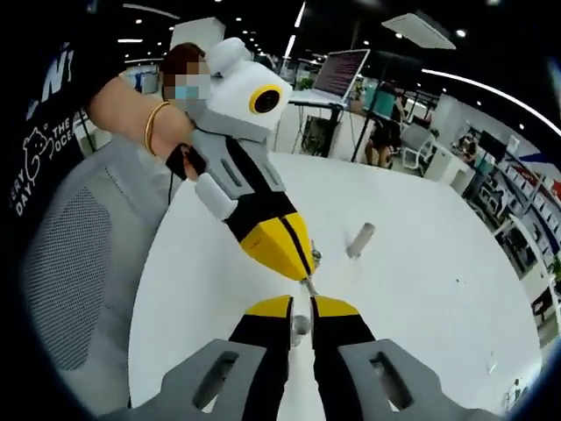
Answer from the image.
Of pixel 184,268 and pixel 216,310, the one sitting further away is pixel 184,268.
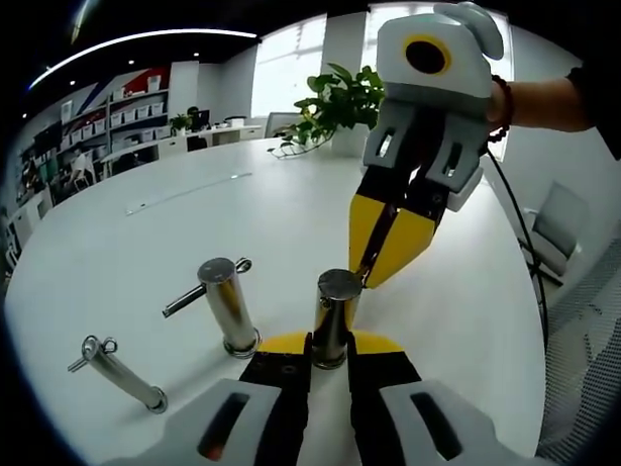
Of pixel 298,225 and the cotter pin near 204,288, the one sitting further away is pixel 298,225.
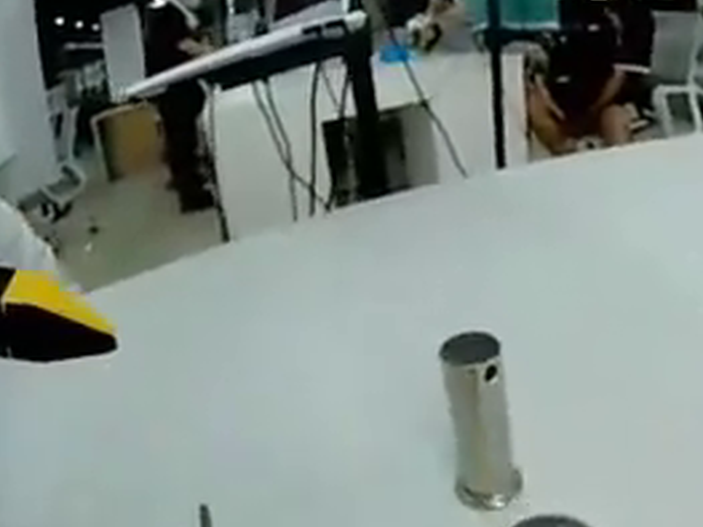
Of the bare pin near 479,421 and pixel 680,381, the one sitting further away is pixel 680,381.
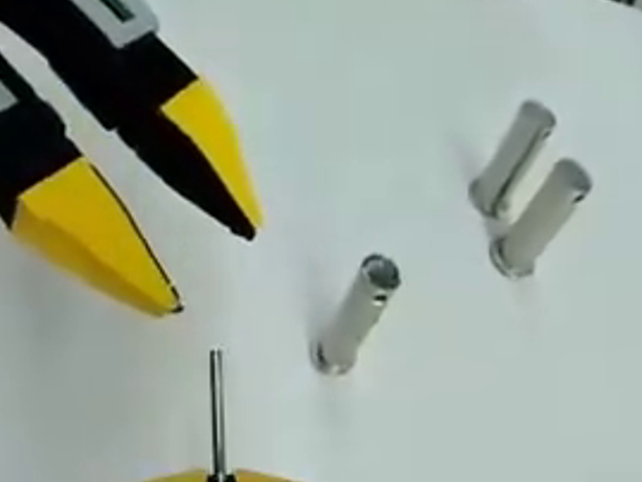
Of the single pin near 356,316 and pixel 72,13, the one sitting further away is the single pin near 356,316.
